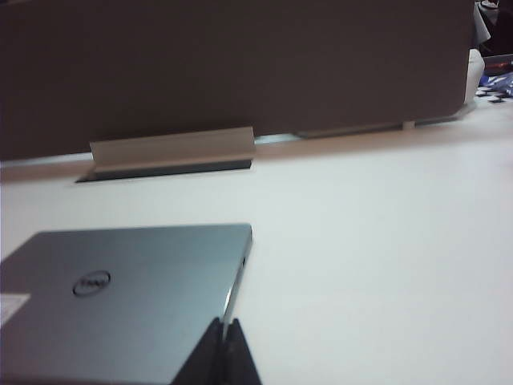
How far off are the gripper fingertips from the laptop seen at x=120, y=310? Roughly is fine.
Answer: About 310 millimetres
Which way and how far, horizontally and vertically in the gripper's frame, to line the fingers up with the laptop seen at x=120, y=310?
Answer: Left by 135 millimetres, down by 210 millimetres
